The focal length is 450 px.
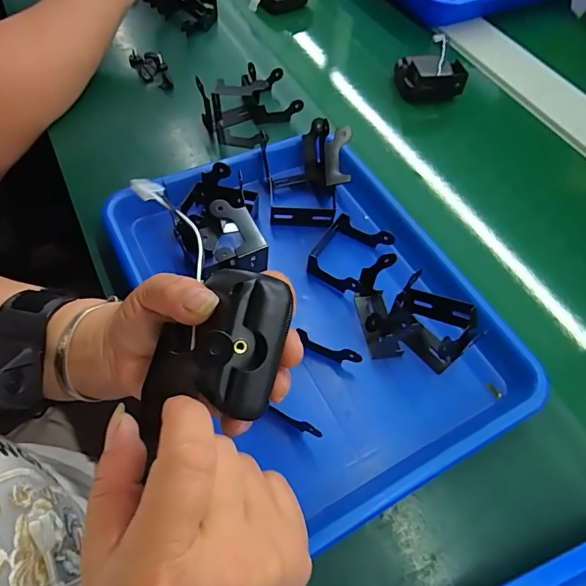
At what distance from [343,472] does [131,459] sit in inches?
6.73

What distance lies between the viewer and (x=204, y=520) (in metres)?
0.155

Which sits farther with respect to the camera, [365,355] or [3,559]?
[365,355]

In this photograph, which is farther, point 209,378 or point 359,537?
point 359,537

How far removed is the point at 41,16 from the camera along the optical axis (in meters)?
0.458

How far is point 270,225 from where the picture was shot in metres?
0.426

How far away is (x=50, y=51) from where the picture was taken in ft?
1.468

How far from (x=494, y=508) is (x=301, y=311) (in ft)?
0.657

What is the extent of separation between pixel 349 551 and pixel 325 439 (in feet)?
0.231

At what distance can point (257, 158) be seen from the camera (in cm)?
44.4

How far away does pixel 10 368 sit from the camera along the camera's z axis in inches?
9.14

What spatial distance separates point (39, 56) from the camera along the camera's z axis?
44.1 cm

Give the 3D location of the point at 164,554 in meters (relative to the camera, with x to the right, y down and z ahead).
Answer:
(-0.040, 0.082, 0.141)

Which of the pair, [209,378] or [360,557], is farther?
[360,557]

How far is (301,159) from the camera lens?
468 millimetres

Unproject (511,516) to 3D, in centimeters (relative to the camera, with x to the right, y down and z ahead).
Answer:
(14.9, 15.2, 30.5)

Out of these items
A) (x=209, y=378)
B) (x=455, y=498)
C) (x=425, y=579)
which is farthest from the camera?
(x=455, y=498)

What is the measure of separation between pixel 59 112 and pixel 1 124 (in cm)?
6.1

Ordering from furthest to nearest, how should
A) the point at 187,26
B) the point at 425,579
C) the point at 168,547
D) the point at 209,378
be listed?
the point at 187,26 → the point at 425,579 → the point at 209,378 → the point at 168,547

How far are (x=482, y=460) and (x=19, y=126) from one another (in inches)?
20.41

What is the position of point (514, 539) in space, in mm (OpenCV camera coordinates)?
(146, 163, 296)

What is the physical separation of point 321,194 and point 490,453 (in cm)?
27.4

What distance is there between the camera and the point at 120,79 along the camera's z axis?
1.821ft
